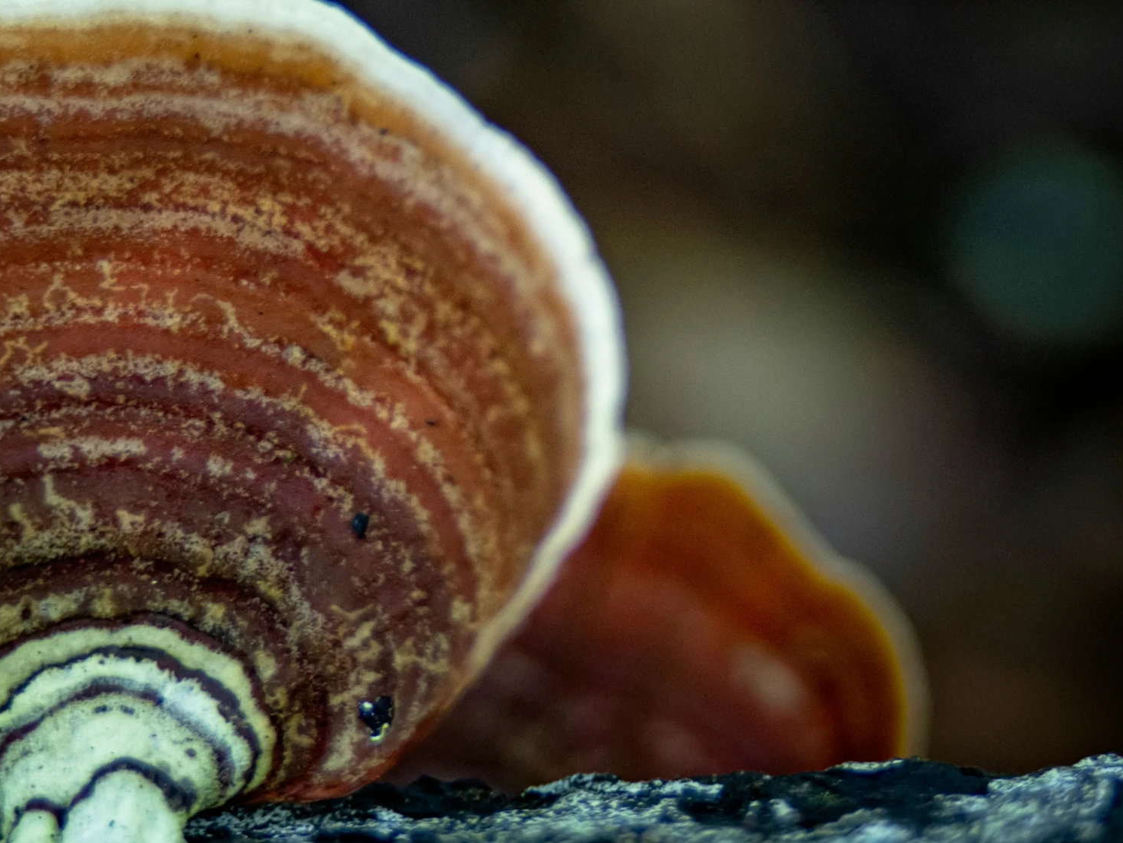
Question: Say the depth of the shelf mushroom cap at column 693, row 641. In metres, please. Round it. Tell me briefly.
Answer: The shelf mushroom cap at column 693, row 641 sits about 0.08 metres away.

Question: I need to know which of pixel column 204, row 502 and pixel column 1049, row 326 is farther from the camera. Tell me briefly.
Answer: Pixel column 1049, row 326 is further away.

Question: Looking at this photo, what's the depth of pixel column 98, row 659? In metres, please. Round it. Tell me briefly.
Answer: Approximately 0.05 metres.

Question: Q: distance between pixel column 204, row 502 and the shelf mushroom cap at column 693, row 641? In metres, please. Round it. Tell me briefly.
Answer: They're about 0.04 metres apart.

Question: Please report the distance between the lens and pixel column 334, row 472. In metres, please. Round it. Tell me briefly.
Answer: Around 0.05 metres.

Question: Give the 3D distance separating pixel column 98, row 659 and pixel column 1049, row 326. In metres, please. Round it. Tell me briefly.
Answer: Straight line: 0.09 metres.

